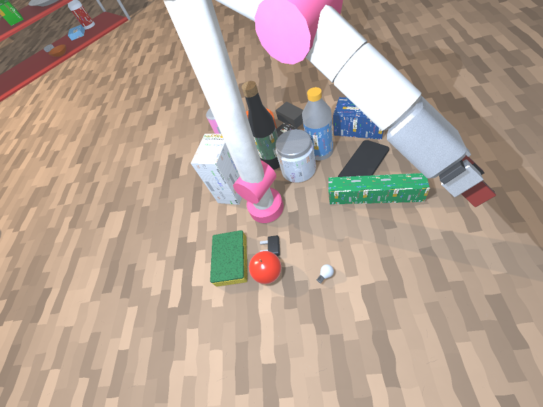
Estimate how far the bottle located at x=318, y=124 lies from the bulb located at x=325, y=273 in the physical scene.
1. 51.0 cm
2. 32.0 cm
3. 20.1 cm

2

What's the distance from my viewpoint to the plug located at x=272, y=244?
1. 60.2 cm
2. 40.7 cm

1

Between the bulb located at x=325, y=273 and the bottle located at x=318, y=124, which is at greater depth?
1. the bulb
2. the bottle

2

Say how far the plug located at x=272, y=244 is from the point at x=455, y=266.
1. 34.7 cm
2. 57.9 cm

1

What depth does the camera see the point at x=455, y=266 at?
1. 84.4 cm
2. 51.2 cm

2

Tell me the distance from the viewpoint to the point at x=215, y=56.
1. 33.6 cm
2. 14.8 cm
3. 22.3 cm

1

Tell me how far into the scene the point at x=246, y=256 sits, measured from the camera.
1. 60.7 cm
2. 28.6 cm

1

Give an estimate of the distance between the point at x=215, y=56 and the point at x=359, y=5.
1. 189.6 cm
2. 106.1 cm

2

